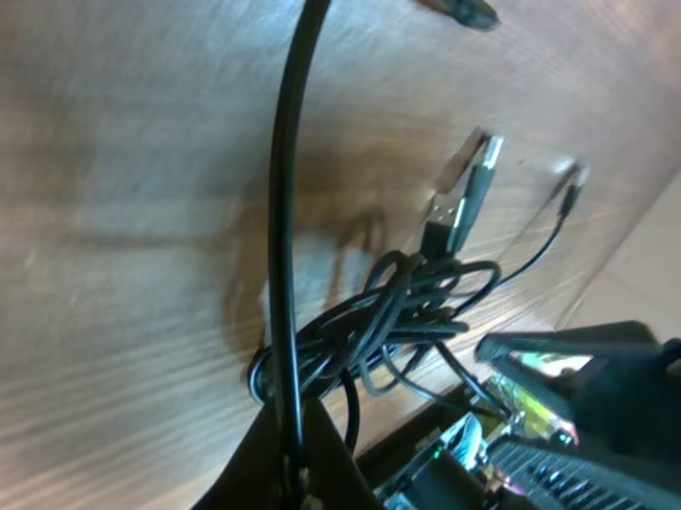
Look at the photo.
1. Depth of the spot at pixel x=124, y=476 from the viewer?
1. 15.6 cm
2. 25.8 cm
1
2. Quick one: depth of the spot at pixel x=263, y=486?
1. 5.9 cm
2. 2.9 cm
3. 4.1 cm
1
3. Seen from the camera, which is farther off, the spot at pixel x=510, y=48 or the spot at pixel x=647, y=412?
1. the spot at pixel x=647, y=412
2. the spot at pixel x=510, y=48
1
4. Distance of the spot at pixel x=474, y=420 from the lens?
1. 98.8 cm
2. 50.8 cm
2
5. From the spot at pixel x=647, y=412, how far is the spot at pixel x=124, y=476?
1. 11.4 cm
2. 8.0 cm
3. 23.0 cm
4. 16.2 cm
3
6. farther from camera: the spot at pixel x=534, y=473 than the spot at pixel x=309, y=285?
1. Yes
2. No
1
